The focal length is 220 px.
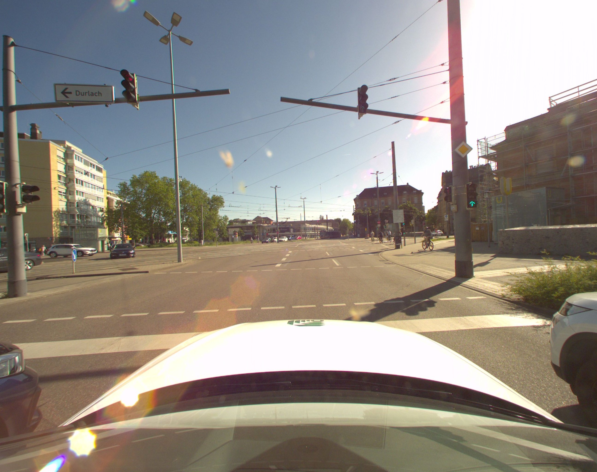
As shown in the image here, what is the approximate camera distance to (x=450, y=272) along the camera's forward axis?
8.56 meters

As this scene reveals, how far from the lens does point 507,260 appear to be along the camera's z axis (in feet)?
33.1

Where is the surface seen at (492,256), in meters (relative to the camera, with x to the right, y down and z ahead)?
(9.92, 1.13, 11.68)

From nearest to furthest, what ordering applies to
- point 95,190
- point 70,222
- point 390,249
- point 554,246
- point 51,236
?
point 554,246 < point 390,249 < point 51,236 < point 70,222 < point 95,190

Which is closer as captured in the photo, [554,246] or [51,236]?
[554,246]

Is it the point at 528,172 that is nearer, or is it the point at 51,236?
the point at 528,172

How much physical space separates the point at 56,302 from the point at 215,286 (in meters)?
3.72

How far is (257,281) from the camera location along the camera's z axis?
25.6 ft

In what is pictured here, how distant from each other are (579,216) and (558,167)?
21.2 feet

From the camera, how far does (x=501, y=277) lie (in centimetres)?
721

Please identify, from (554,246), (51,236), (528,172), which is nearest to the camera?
(554,246)

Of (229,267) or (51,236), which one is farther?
(51,236)

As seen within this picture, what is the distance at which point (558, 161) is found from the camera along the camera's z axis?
22.1 metres

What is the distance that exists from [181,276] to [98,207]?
230 ft

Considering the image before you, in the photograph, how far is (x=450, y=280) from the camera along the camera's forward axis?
7298mm

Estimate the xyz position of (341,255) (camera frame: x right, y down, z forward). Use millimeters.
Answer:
(2970, 1579, 17071)

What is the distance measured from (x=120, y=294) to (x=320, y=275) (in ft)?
21.2

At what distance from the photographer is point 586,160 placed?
20.6 m

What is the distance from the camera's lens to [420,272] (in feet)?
30.1

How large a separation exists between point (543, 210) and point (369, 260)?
1466 centimetres

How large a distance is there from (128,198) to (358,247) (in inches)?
2471

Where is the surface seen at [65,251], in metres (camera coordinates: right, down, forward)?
(-29.34, 2.07, 27.58)

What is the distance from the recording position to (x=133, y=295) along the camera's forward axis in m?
6.21
